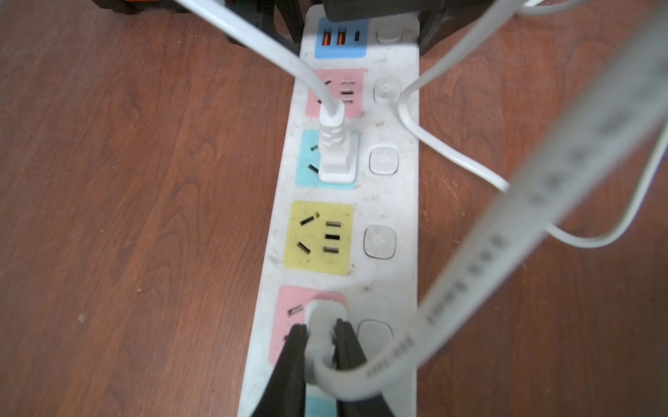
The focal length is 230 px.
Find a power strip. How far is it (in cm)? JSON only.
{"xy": [342, 240], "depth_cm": 12.3}
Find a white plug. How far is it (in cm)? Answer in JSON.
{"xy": [337, 139], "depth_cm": 11.4}
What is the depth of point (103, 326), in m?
0.157
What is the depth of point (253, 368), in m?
0.111
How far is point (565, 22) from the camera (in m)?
0.165
